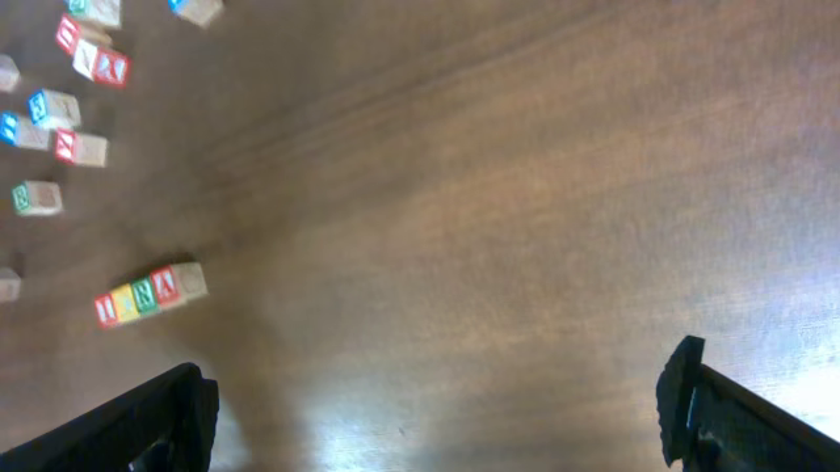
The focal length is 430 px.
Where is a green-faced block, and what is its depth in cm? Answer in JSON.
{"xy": [141, 287], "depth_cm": 39.3}
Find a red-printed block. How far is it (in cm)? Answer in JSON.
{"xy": [106, 310], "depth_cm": 41.4}
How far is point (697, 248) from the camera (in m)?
0.25
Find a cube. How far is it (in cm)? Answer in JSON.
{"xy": [54, 105], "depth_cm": 43.9}
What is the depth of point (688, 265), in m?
0.25
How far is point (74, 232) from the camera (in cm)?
47.7
